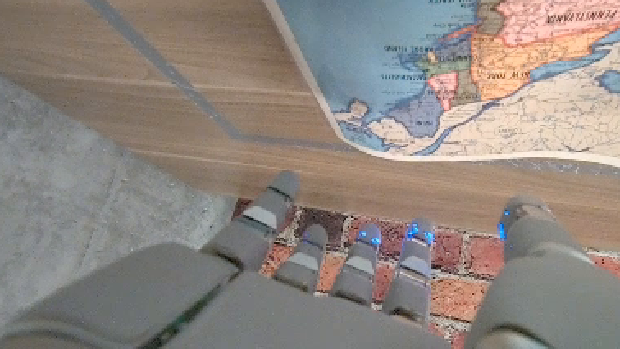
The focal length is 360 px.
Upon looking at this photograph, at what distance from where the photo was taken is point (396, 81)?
0.839 ft

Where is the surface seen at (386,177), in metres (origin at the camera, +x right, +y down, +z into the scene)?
(0.095, 0.004, 0.435)

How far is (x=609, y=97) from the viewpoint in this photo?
205mm

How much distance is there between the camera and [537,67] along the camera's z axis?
0.204m

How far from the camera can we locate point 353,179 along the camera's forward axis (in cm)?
46.9

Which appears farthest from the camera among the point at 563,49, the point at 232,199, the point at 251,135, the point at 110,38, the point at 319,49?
the point at 232,199

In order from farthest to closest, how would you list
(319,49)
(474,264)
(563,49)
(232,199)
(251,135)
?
1. (232,199)
2. (474,264)
3. (251,135)
4. (319,49)
5. (563,49)

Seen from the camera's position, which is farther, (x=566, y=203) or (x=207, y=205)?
(x=207, y=205)

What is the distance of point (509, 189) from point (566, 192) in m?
0.058

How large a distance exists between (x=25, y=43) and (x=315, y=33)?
27.1 cm

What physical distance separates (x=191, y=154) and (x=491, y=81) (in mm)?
416

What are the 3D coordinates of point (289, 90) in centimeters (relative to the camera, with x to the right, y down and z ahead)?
(-1.4, -6.3, 31.6)

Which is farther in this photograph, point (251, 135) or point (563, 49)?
point (251, 135)

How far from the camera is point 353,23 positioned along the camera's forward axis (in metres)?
0.222

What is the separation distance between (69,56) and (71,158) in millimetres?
197

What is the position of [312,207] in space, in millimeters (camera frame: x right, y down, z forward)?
(9, 54, 640)

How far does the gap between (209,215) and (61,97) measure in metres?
0.329

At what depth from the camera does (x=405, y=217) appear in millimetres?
559

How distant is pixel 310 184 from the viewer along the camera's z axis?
0.530 meters

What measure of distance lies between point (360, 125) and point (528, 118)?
13.8 cm

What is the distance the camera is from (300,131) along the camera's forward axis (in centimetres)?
38.0

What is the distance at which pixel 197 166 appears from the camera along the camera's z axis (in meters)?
0.581
